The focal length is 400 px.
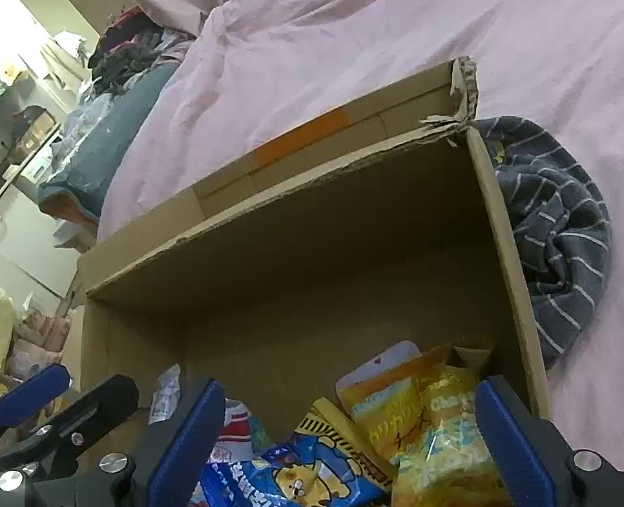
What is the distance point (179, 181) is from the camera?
546 millimetres

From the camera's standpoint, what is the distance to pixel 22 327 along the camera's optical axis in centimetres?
180.2

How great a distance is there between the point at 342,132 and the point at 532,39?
0.29 metres

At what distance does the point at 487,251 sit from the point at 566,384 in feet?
0.30

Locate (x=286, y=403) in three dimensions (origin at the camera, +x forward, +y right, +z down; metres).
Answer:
(0.257, -0.019, 0.102)

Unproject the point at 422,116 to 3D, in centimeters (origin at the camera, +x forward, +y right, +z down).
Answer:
(30.2, 8.8, -11.3)

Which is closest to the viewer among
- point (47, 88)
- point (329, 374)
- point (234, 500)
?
point (234, 500)

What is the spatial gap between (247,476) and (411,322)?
0.13m

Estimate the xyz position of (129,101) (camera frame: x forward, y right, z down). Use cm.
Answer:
(64.4, -34.0, -28.1)

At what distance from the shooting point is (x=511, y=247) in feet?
0.39

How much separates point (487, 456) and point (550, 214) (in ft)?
0.47

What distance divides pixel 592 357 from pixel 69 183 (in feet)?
2.02

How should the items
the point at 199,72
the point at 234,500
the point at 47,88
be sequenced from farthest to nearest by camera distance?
the point at 47,88, the point at 199,72, the point at 234,500

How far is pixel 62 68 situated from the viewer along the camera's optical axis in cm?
233.7

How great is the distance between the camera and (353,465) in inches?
7.69

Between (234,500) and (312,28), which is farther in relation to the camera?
(312,28)

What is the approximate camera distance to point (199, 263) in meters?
0.23

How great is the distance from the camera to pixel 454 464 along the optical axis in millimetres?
137

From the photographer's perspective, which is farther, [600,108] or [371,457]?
[600,108]

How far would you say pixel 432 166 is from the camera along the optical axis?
15.8cm

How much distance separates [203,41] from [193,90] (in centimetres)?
15.5

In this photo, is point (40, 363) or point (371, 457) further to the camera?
point (40, 363)

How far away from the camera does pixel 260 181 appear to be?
37.9 cm
